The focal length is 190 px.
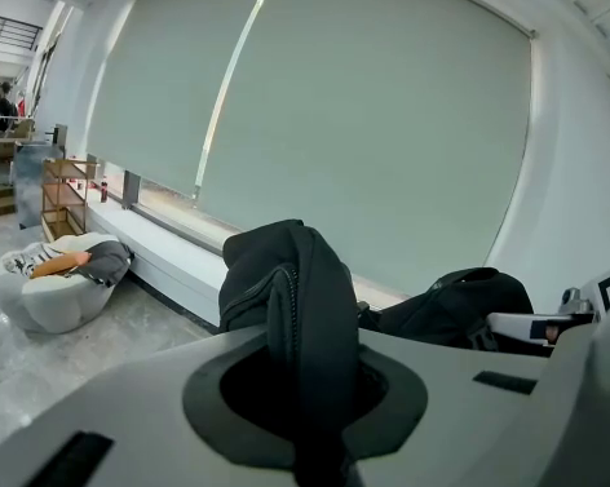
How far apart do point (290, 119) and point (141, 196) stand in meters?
1.517

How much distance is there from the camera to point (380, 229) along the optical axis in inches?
37.35

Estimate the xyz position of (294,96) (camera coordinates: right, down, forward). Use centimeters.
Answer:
(-4.8, -74.5, 82.7)

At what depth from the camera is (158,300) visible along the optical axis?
1.135 meters

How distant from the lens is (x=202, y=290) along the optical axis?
1.007 m

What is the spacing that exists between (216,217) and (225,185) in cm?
20.4

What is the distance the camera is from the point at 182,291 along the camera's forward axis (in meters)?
1.052

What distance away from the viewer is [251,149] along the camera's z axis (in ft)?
3.083

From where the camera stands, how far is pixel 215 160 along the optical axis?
0.989 m

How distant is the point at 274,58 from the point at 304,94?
0.959 ft

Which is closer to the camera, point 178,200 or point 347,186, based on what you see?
point 347,186

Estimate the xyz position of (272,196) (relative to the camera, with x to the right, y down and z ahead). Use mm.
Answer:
(-173, -245, 995)

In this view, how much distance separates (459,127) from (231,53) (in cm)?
131.4

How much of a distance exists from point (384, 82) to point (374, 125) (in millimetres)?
242

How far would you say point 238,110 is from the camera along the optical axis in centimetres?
88.7

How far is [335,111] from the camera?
2.698 ft

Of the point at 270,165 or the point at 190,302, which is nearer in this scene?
the point at 270,165

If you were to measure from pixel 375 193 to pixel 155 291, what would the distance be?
1497 mm

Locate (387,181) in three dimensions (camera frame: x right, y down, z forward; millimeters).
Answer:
(400, -295, 879)

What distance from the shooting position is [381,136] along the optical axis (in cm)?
82.1

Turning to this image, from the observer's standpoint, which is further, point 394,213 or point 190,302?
point 190,302
